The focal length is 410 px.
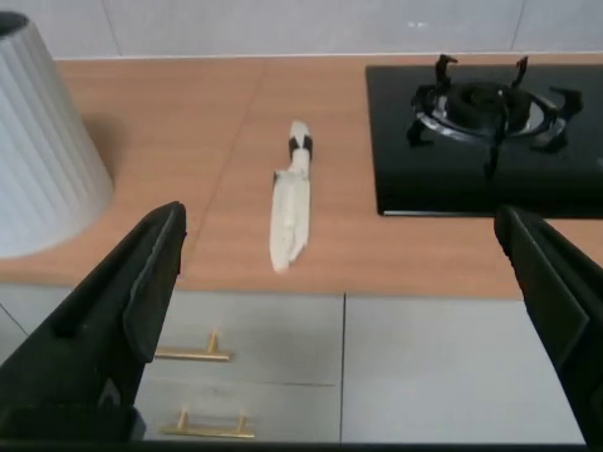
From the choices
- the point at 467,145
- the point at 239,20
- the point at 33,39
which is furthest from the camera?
the point at 239,20

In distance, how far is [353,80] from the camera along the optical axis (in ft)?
2.332

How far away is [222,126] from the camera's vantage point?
2.024 ft

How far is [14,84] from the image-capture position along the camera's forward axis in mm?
360

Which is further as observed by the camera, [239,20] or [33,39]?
[239,20]

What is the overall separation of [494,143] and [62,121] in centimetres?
51.9

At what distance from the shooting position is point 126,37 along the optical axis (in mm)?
887

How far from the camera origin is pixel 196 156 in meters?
0.559

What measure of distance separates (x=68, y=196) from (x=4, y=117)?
9.8cm

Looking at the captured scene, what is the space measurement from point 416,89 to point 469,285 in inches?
15.39

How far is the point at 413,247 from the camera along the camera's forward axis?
0.425 metres

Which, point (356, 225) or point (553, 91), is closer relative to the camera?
point (356, 225)

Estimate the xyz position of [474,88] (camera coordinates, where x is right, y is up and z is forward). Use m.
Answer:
(0.270, 0.216, 0.630)

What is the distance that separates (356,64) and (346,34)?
132 mm

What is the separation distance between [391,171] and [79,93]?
1.858 feet

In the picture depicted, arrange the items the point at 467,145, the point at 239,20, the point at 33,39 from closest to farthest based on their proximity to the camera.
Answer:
the point at 33,39, the point at 467,145, the point at 239,20

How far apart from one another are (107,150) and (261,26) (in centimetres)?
45.4

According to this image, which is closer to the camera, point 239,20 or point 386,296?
point 386,296

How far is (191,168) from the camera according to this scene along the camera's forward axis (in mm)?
537

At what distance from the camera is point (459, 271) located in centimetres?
40.5

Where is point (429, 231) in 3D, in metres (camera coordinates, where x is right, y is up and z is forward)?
(0.138, -0.006, 0.440)

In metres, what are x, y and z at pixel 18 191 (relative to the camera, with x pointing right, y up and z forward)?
(-0.275, 0.034, 0.403)

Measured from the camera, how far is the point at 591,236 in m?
0.428
